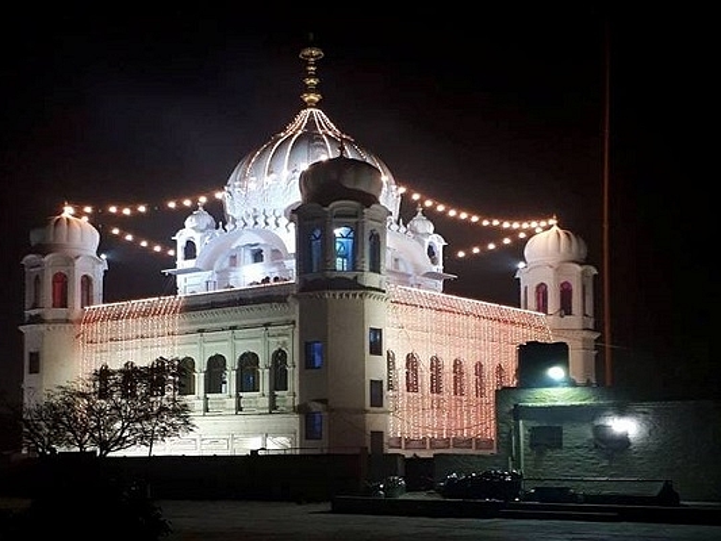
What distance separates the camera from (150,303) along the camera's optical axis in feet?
170

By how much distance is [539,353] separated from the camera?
36819 mm

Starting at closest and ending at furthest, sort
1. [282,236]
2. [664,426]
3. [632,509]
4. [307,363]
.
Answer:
[632,509] < [664,426] < [307,363] < [282,236]

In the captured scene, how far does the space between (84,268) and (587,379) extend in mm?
21138

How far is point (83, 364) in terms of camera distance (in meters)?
53.2

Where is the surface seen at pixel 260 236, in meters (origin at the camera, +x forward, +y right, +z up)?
(53.91, -4.02, 1.38)

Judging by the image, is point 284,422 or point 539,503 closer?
point 539,503

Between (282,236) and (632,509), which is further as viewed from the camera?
(282,236)

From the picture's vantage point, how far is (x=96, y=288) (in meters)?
55.2

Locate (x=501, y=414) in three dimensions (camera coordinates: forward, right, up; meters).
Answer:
(36.25, 3.79, -3.88)

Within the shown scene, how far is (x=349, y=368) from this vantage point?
1780 inches

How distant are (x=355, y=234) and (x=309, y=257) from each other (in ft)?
5.90

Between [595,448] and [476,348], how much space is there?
18.4 m

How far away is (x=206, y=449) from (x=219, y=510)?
48.3 ft

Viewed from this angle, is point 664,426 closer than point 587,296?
Yes

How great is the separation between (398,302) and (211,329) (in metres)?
7.03

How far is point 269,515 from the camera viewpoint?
3152cm

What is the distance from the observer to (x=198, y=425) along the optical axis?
49.0m

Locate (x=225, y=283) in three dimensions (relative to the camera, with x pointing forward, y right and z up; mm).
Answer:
(54772, -5515, -524)

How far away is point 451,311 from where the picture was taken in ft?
167

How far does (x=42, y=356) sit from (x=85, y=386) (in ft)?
10.8

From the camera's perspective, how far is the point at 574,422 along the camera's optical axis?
114 ft

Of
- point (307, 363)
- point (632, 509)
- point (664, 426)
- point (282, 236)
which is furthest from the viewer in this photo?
point (282, 236)
